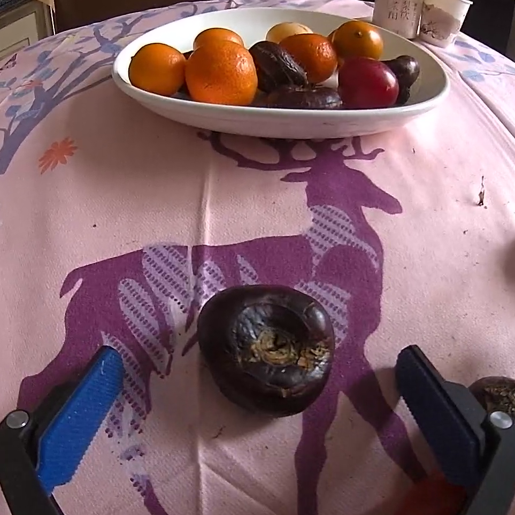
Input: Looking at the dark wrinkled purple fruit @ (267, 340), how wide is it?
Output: Around 4.1cm
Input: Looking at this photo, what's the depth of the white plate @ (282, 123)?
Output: Around 14.3cm
